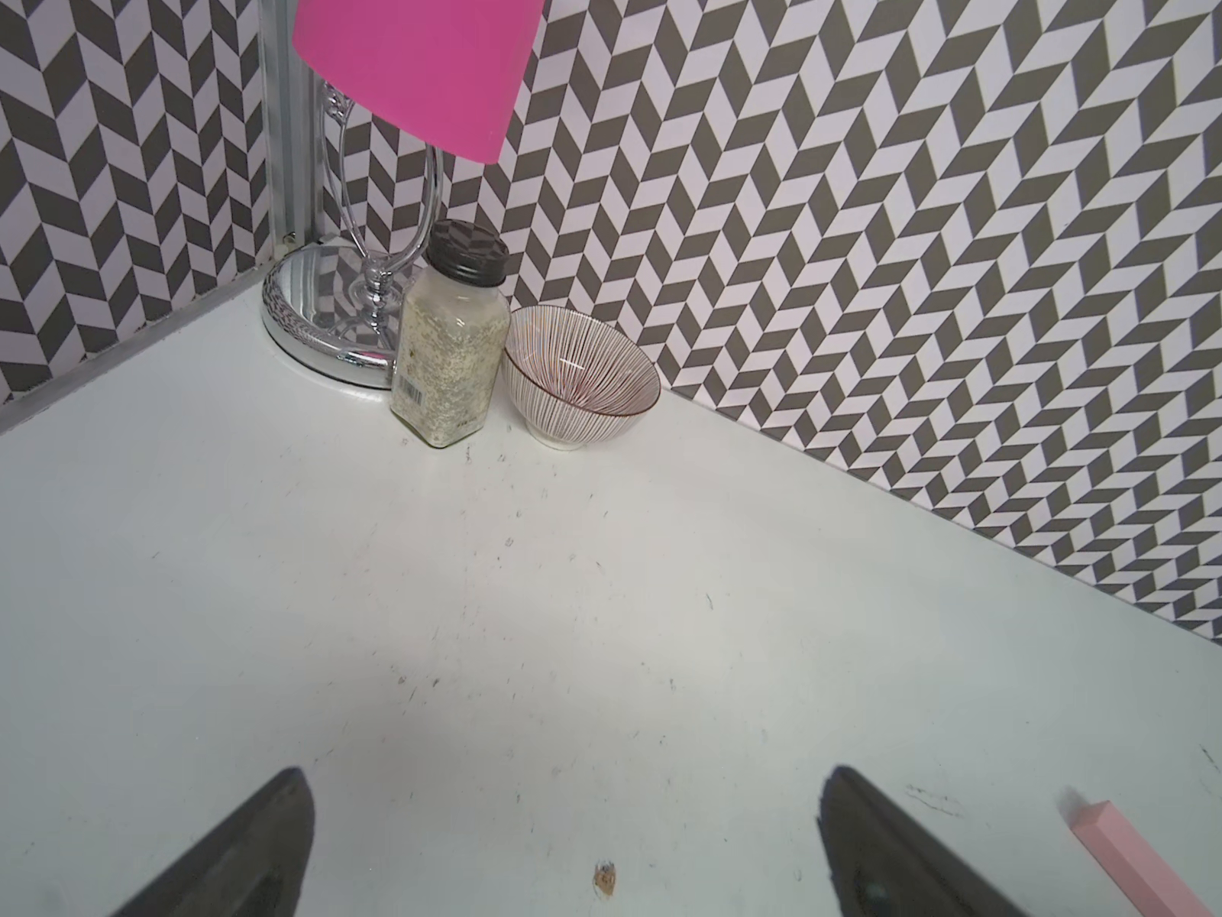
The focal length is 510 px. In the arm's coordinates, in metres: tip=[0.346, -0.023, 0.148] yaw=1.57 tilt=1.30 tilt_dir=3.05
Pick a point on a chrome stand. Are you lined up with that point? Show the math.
Chrome stand: pixel (334, 291)
Going straight down, the gripper lands: below the image
Gap right in the image ≈ -0.130 m
Gap up in the image ≈ 0.332 m
Image right, in the arm's axes = (cos(yaw), sin(yaw)) = (cos(1.57), sin(1.57)) = (0.001, 1.000)
Image up, in the arm's axes = (-sin(yaw), cos(yaw)) = (-1.000, 0.001)
Move = gap right * image right + gap up * image up = -0.130 * (0.001, 1.000) + 0.332 * (-1.000, 0.001) = (-0.332, -0.130) m
New position = tip + move = (0.346, -0.023) + (-0.332, -0.130) = (0.014, -0.153) m
Length of the move = sqrt((-0.332)^2 + (-0.130)^2) = 0.357 m
Lined up (within 0.02 m)? 0.357 >= 0.02, so no
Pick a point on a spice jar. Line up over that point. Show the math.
Spice jar: pixel (456, 310)
Going straight down, the gripper lands: below the image
Gap right in the image ≈ -0.040 m
Gap up in the image ≈ 0.229 m
Image right, in the arm's axes = (cos(yaw), sin(yaw)) = (cos(1.57), sin(1.57)) = (0.001, 1.000)
Image up, in the arm's axes = (-sin(yaw), cos(yaw)) = (-1.000, 0.001)
Move = gap right * image right + gap up * image up = -0.040 * (0.001, 1.000) + 0.229 * (-1.000, 0.001) = (-0.229, -0.040) m
New position = tip + move = (0.346, -0.023) + (-0.229, -0.040) = (0.117, -0.063) m
Length of the move = sqrt((-0.229)^2 + (-0.040)^2) = 0.232 m
Lined up before moving (within 0.02 m)? 0.232 >= 0.02, so no
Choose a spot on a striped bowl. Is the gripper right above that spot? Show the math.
Striped bowl: pixel (583, 383)
Going straight down, the gripper lands: below the image
Gap right in the image ≈ 0.061 m
Gap up in the image ≈ 0.312 m
Image right, in the arm's axes = (cos(yaw), sin(yaw)) = (cos(1.57), sin(1.57)) = (0.001, 1.000)
Image up, in the arm's axes = (-sin(yaw), cos(yaw)) = (-1.000, 0.001)
Move = gap right * image right + gap up * image up = 0.061 * (0.001, 1.000) + 0.312 * (-1.000, 0.001) = (-0.312, 0.061) m
New position = tip + move = (0.346, -0.023) + (-0.312, 0.061) = (0.034, 0.038) m
Length of the move = sqrt((-0.312)^2 + 0.061^2) = 0.318 m
Lined up (within 0.02 m)? 0.318 >= 0.02, so no
